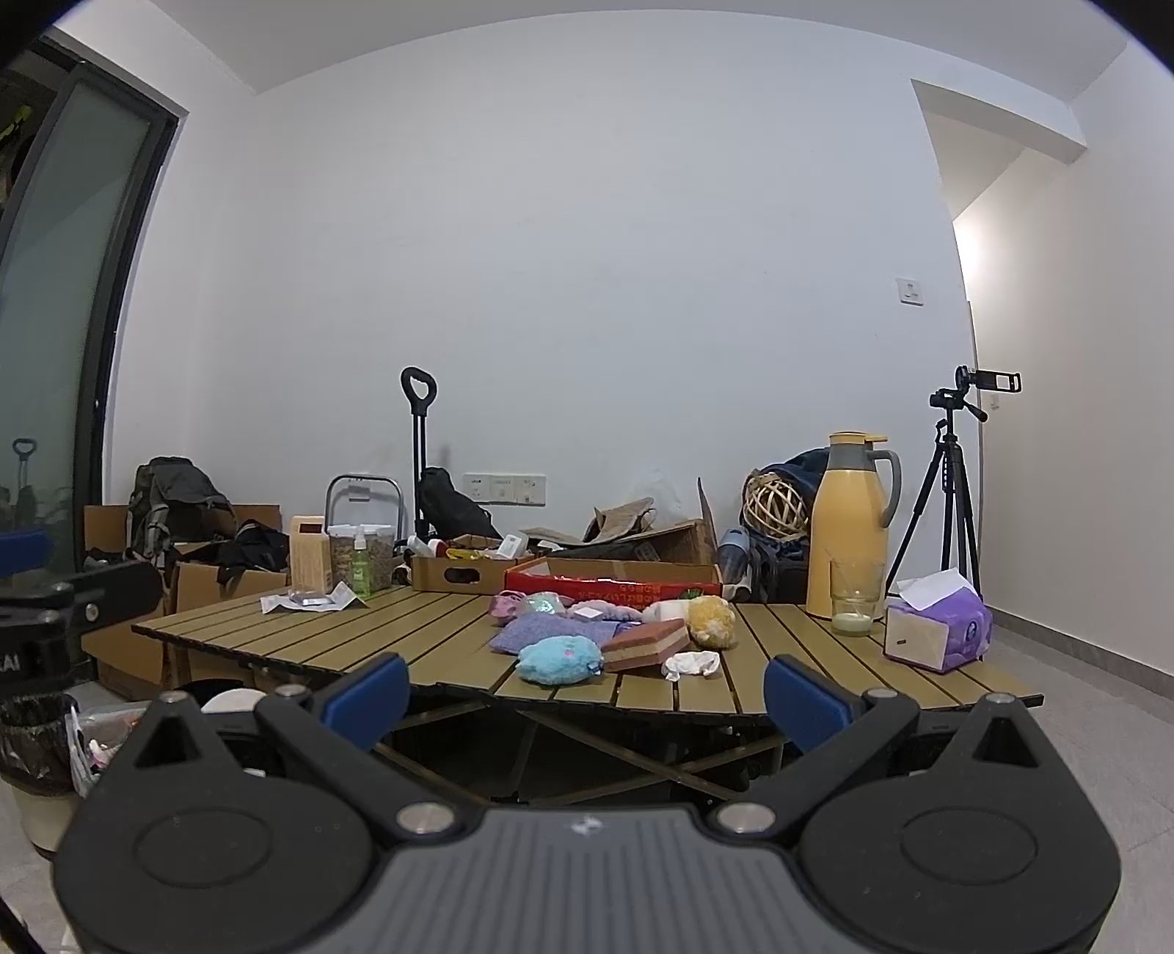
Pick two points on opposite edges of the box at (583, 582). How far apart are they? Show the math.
True size: about 32.7 cm
Edge pixels: (505, 579), (721, 588)
Apparent size = sqrt((721 - 505)^2 + (588 - 579)^2) = 216 px
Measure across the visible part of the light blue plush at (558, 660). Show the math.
True size: about 8.7 cm
Edge pixels: (518, 660), (602, 660)
Apparent size = 602 - 518 = 84 px
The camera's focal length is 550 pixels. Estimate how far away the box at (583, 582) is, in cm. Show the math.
Distance = focal length * true size / apparent size = 550 * 32.7 / 216 = 83.3 cm
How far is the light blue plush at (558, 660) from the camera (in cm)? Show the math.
Distance = focal length * true size / apparent size = 550 * 8.7 / 84 = 57.0 cm
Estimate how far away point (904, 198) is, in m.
1.418
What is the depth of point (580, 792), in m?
0.589
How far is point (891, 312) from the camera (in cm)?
146.4
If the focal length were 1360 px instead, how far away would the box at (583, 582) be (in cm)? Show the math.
Distance = focal length * true size / apparent size = 1360 * 32.7 / 216 = 205.9 cm
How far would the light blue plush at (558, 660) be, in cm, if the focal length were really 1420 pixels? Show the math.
Distance = focal length * true size / apparent size = 1420 * 8.7 / 84 = 147.1 cm
